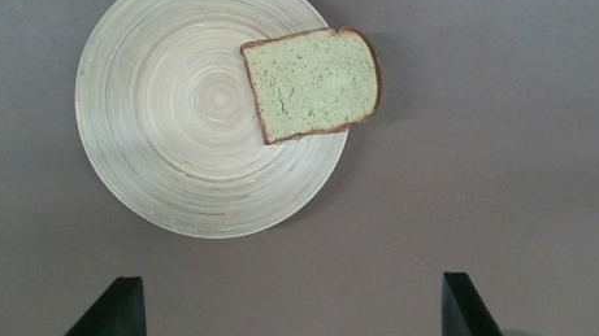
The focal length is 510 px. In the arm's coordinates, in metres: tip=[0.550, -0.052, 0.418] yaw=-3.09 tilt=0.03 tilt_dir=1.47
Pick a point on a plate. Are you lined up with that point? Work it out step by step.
Plate: pixel (161, 127)
Going straight down, the gripper lands at: (320, 112)
Offset right in the image: about -0.181 m
Offset up in the image: about -0.020 m
Image right, in the arm's axes = (cos(yaw), sin(yaw)) = (cos(-3.09), sin(-3.09)) = (-0.999, -0.052)
Image up, in the arm's axes = (-sin(yaw), cos(yaw)) = (0.052, -0.999)
Move = offset right * image right + offset up * image up = -0.181 * (-0.999, -0.052) + (-0.020) * (0.052, -0.999) = (0.180, 0.029) m
Goal = tip + move = (0.550, -0.052) + (0.180, 0.029) = (0.730, -0.023) m
Length of the move = sqrt(0.180^2 + 0.029^2) = 0.182 m
Lined up (within 0.02 m)? 0.182 >= 0.02, so no
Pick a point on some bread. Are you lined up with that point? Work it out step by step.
Bread: pixel (313, 84)
Going straight down, the gripper lands at: (320, 112)
Offset right in the image: about -0.005 m
Offset up in the image: about 0.031 m
Image right, in the arm's axes = (cos(yaw), sin(yaw)) = (cos(-3.09), sin(-3.09)) = (-0.999, -0.052)
Image up, in the arm's axes = (-sin(yaw), cos(yaw)) = (0.052, -0.999)
Move = offset right * image right + offset up * image up = -0.005 * (-0.999, -0.052) + 0.031 * (0.052, -0.999) = (0.007, -0.031) m
Goal = tip + move = (0.550, -0.052) + (0.007, -0.031) = (0.557, -0.083) m
Length of the move = sqrt(0.007^2 + (-0.031)^2) = 0.032 m
Lined up (within 0.02 m)? 0.032 >= 0.02, so no
